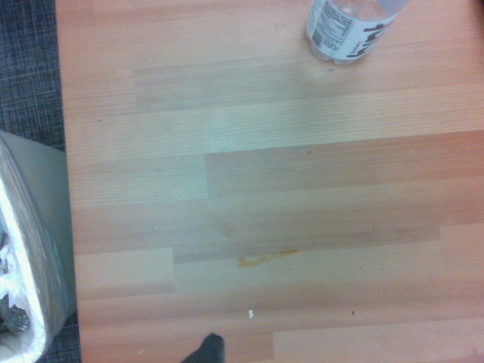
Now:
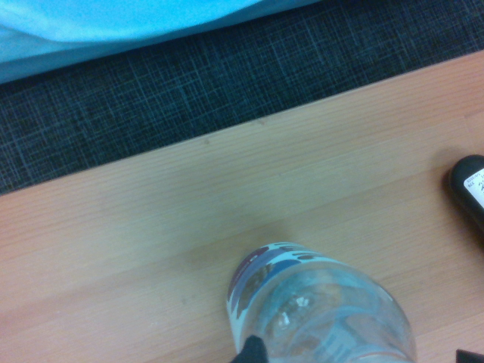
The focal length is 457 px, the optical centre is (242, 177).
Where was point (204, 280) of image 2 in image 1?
[292, 16]
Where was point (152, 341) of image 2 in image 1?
[251, 47]
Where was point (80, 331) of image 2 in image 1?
[208, 30]
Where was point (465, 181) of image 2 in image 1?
out of view
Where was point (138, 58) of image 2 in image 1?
out of view
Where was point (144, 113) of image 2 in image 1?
out of view
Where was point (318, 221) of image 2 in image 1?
out of view
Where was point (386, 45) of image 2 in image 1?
out of view
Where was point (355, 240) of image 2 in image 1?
[403, 12]
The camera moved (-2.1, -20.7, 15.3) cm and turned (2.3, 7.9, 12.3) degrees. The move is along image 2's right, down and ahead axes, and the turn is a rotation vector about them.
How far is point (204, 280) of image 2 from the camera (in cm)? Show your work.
In image 1: (292, 16)
Lens distortion: small
Corrected for the turn = (292, 16) rotated by (-2.3, -7.9, -12.3) degrees = (196, 36)
Parallax in y = 36 − 280 = -244 px
Pixels from centre = 36 − 177 = -141 px
Depth = (focal length × move down − pixels from centre × move ahead) / parallax = (457 × (-20.7) − (-141) × 15.3) / (-244) = (-9459.9 − (-2157.3)) / (-244) = -7302.6 / (-244) = 29.9 cm
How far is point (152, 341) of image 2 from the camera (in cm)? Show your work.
In image 1: (251, 47)
Lens distortion: small
Corrected for the turn = (251, 47) rotated by (-2.3, -7.9, -12.3) degrees = (162, 73)
Parallax in y = 73 − 341 = -268 px
Pixels from centre = 73 − 177 = -104 px
Depth = (focal length × move down − pixels from centre × move ahead) / parallax = (457 × (-20.7) − (-104) × 15.3) / (-268) = (-9459.9 − (-1591.2)) / (-268) = -7868.7 / (-268) = 29.4 cm
